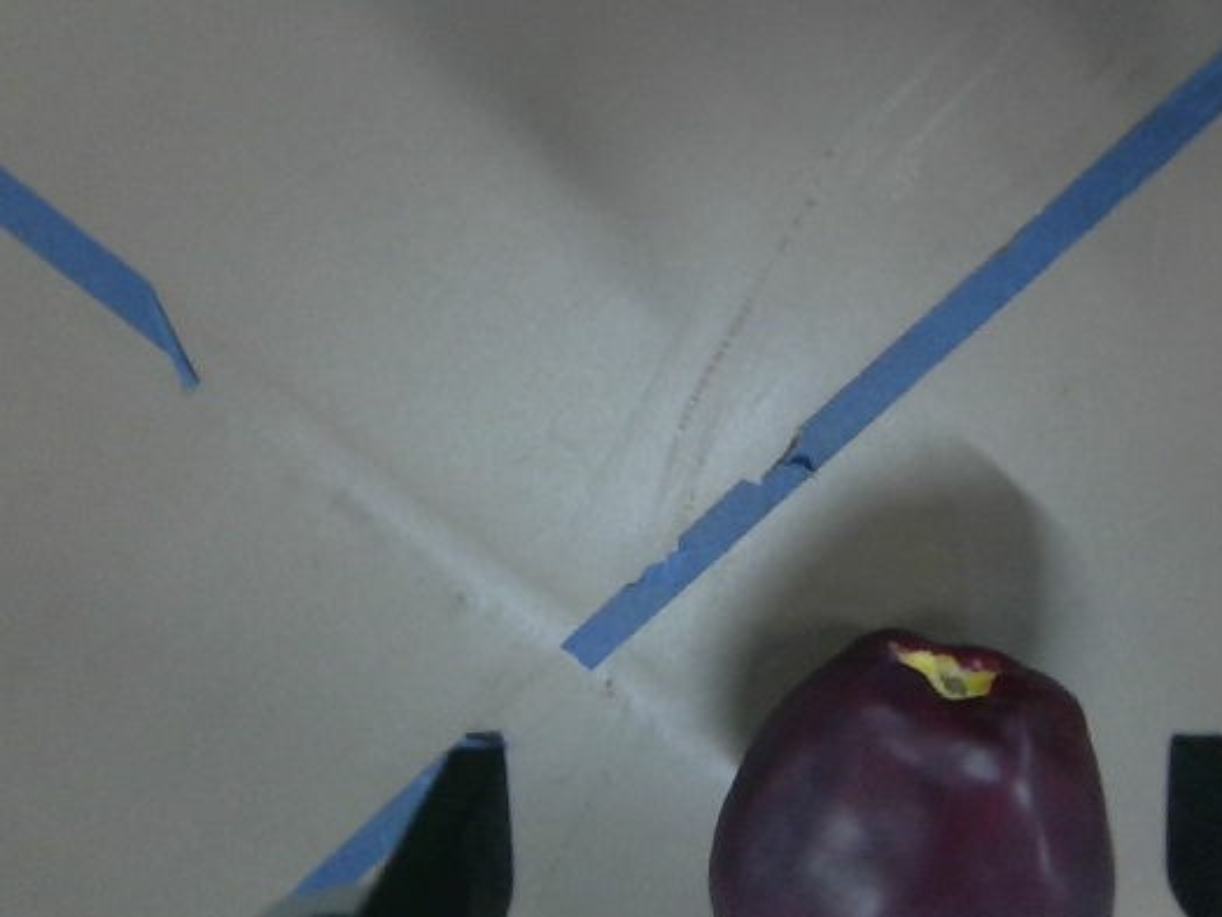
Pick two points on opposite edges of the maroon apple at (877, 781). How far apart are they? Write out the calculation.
True size ~ 7.0 cm
Opposite edges: (735, 781), (1099, 781)
Size in pixels = 1099 - 735 = 364 px
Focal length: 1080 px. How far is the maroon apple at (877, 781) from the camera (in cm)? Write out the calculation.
Distance from the camera = focal length * true size / size in pixels = 1080 * 7.0 / 364 = 20.8 cm
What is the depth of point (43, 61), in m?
0.191
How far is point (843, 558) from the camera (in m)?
0.237
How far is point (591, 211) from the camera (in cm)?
20.5
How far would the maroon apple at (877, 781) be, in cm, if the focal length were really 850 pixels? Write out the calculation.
Distance from the camera = focal length * true size / size in pixels = 850 * 7.0 / 364 = 16.3 cm
